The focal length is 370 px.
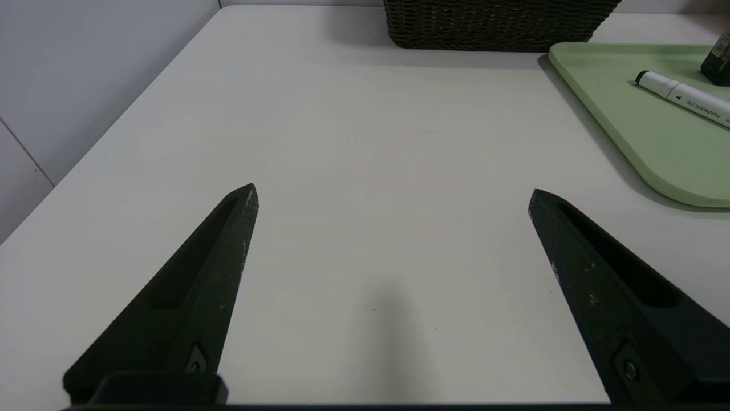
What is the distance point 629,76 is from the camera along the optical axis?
1.279 ft

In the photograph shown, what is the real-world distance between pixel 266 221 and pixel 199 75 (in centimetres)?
23.7

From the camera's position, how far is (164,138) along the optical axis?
12.04 inches

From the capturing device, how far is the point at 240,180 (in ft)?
0.880

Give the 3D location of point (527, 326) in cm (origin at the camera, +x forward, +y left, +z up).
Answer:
(19.0, -8.5, -6.2)

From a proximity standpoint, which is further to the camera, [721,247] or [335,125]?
[335,125]

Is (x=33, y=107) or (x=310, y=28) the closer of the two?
(x=33, y=107)

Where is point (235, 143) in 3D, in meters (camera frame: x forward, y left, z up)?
(0.301, 0.105, 0.053)

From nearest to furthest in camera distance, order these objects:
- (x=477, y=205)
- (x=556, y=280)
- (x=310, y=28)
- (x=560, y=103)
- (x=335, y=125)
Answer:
(x=556, y=280)
(x=477, y=205)
(x=335, y=125)
(x=560, y=103)
(x=310, y=28)

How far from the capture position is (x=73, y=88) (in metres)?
0.298

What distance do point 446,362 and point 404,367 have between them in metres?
0.021

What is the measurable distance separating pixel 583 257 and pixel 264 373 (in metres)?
0.146

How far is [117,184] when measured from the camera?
10.39 inches

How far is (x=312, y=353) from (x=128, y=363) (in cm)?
12.6

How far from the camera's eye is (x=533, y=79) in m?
0.389

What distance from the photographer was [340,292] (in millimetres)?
203

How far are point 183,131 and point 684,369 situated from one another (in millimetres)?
339

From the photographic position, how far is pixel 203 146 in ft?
0.975

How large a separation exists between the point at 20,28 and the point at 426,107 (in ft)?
1.023

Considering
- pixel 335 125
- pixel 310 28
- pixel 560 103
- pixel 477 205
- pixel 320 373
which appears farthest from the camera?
pixel 310 28

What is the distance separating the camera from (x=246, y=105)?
0.344 meters

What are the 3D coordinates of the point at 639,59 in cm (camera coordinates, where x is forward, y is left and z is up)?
(42.4, -32.1, 17.4)

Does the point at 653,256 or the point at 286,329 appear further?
the point at 653,256
